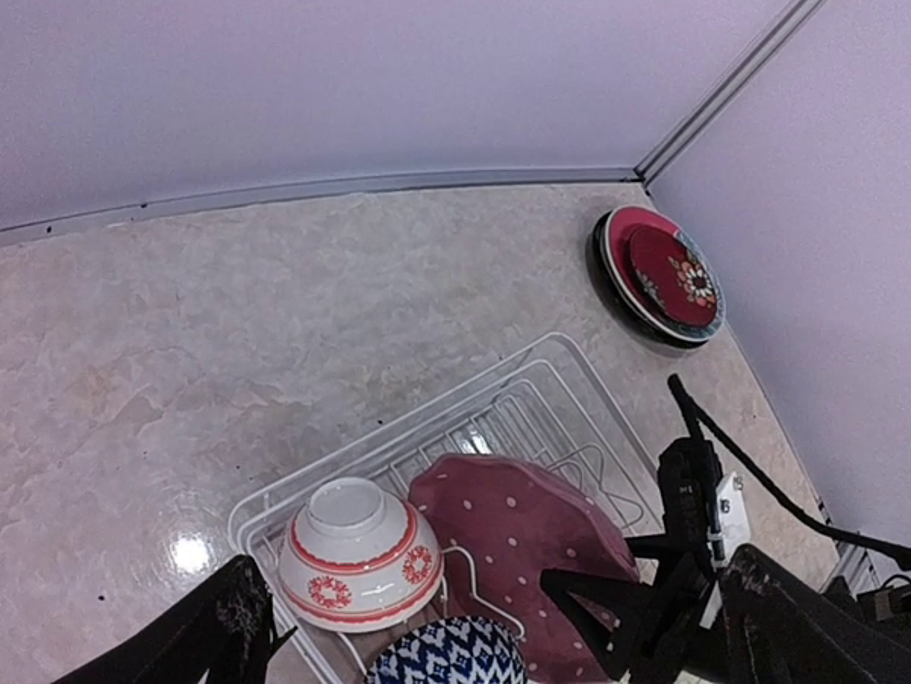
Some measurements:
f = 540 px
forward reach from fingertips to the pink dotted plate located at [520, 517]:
16.4 centimeters
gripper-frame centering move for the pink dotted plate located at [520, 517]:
2.0 centimeters to the right / 15.6 centimeters down
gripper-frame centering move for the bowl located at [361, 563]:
7.2 centimeters to the left / 16.1 centimeters down
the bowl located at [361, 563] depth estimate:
28.1 centimeters
